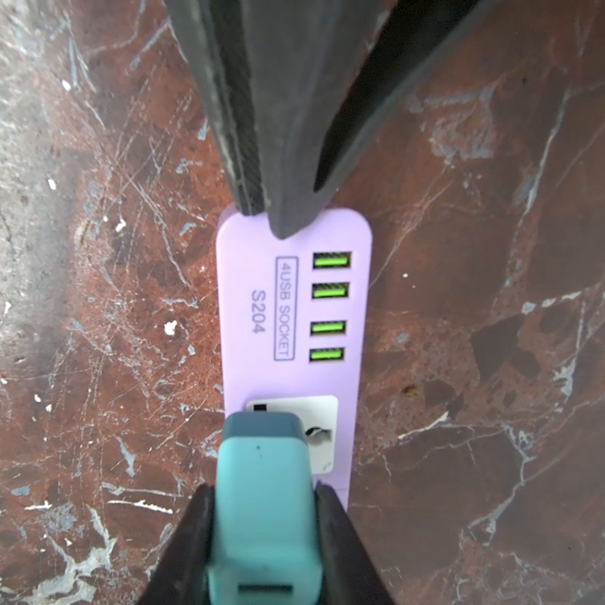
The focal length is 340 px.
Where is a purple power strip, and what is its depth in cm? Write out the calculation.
Pixel: (270, 309)
Opposite edges: (222, 348), (361, 358)
Size in pixels = √((361 - 222)² + (358 - 348)²) = 139 px
Actual size ≈ 4.7 cm
Distance = focal length · actual size / size in pixels = 340 · 4.7 / 139 = 11.5 cm
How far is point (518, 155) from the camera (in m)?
0.132
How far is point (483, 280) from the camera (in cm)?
14.8
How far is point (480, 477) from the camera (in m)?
0.185
